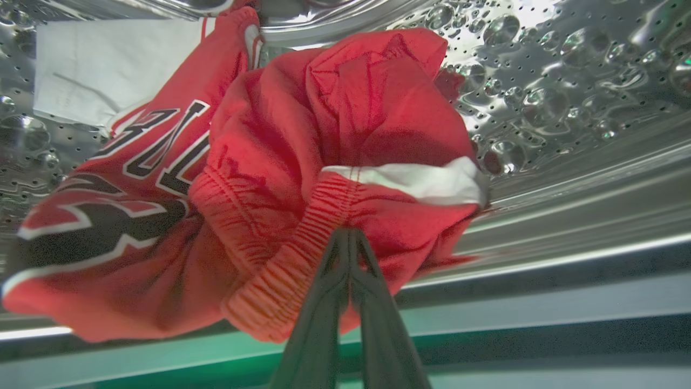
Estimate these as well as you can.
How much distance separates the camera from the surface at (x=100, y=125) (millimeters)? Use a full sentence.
The camera sees the surface at (x=100, y=125) at a depth of 218 millimeters.

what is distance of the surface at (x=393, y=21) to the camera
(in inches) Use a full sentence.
The surface at (x=393, y=21) sits 10.2 inches from the camera.

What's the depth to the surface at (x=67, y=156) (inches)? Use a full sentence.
From the lens, the surface at (x=67, y=156) is about 8.2 inches away.

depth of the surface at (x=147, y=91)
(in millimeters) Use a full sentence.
The surface at (x=147, y=91) lies at roughly 239 millimeters from the camera.

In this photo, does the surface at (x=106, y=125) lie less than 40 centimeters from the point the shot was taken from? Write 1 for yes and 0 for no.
1

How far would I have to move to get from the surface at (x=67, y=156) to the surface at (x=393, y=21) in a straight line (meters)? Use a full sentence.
The surface at (x=67, y=156) and the surface at (x=393, y=21) are 0.320 meters apart.

